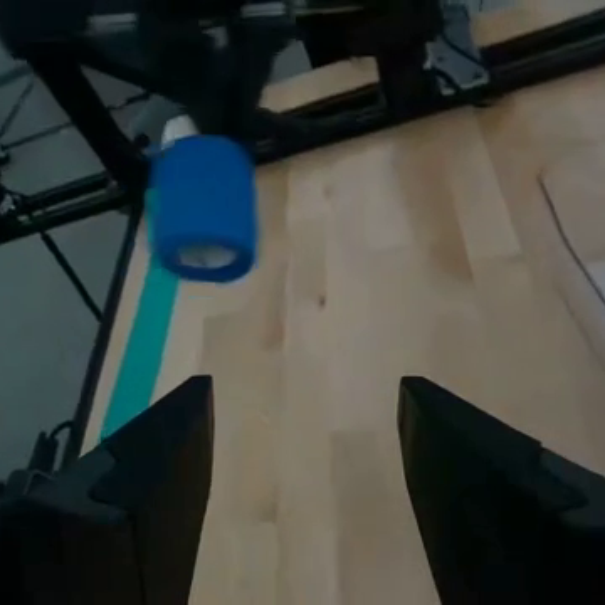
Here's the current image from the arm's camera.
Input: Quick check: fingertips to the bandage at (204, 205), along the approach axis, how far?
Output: 5.2 inches
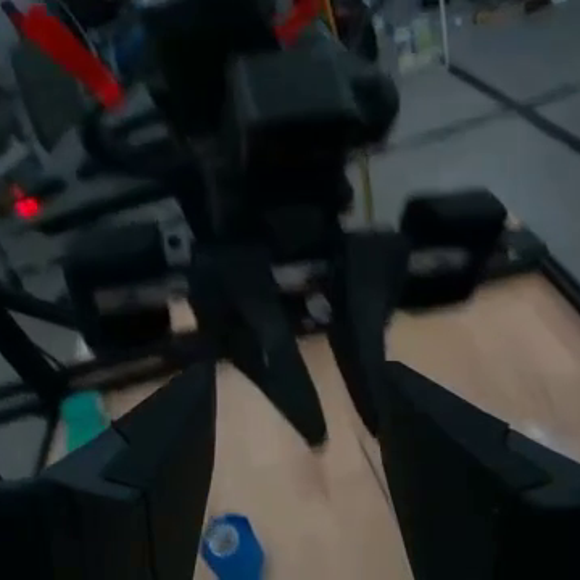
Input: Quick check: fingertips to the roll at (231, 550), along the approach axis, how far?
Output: 10.9 inches
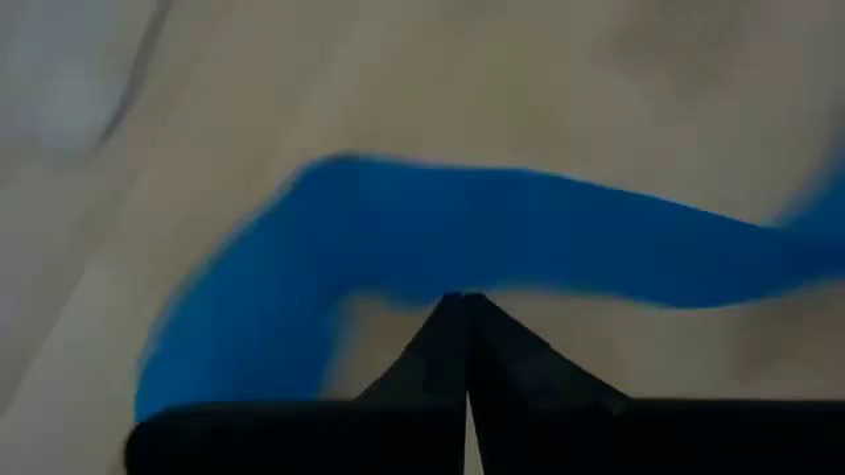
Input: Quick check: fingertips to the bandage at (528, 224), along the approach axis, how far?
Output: 2.1 inches
